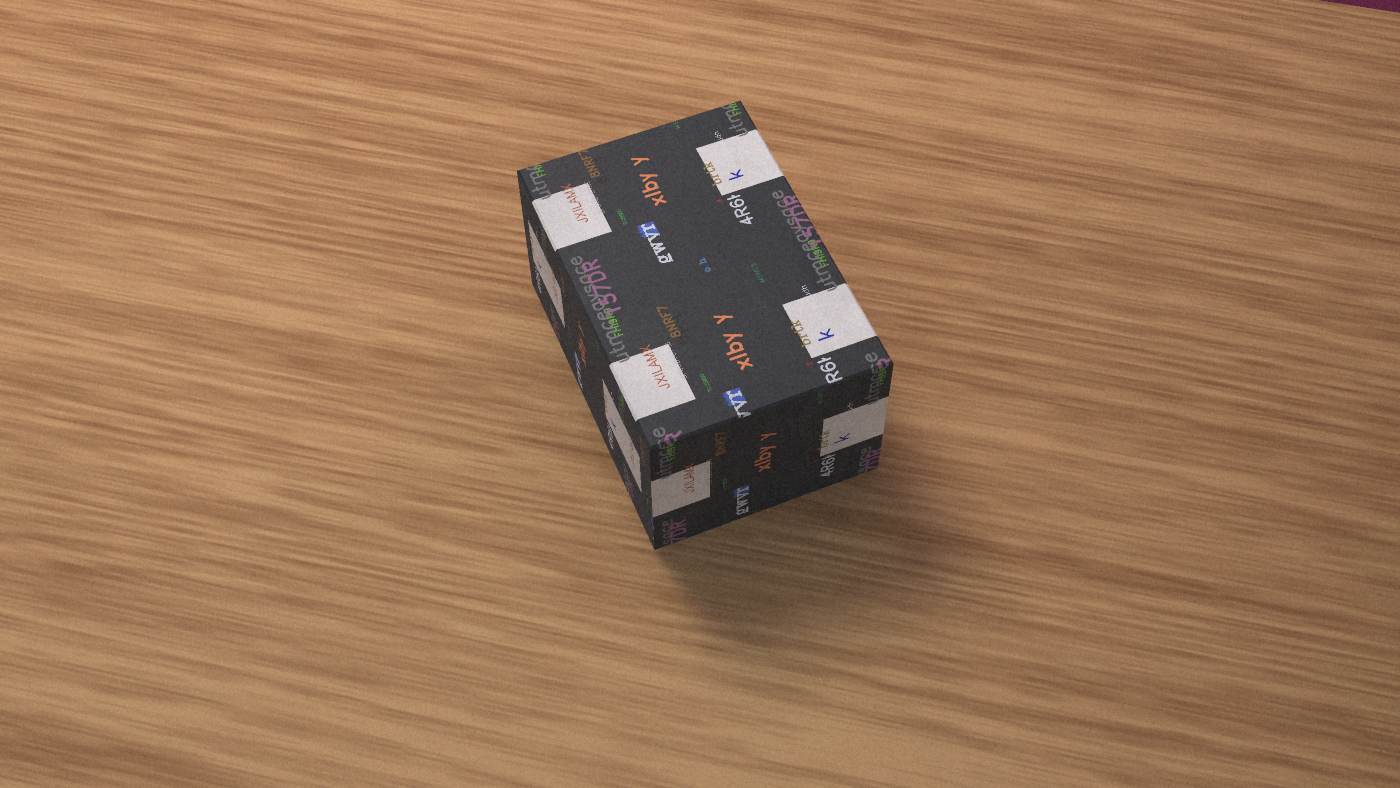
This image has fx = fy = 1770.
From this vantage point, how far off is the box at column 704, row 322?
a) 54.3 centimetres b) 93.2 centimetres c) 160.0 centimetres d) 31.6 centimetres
a
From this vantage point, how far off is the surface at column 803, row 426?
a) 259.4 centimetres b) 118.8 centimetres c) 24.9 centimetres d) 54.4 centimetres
d
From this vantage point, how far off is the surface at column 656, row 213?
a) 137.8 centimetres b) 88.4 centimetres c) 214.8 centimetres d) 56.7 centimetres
d
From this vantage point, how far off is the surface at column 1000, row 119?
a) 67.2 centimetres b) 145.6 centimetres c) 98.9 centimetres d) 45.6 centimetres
a
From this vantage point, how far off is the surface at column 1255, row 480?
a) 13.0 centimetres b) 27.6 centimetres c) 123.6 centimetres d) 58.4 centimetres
d
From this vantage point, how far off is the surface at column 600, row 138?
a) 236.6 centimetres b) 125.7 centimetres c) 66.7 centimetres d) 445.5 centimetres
c
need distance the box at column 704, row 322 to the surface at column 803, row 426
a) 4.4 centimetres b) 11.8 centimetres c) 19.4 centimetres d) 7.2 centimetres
a
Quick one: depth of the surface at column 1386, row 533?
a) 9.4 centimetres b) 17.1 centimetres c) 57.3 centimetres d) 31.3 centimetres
c
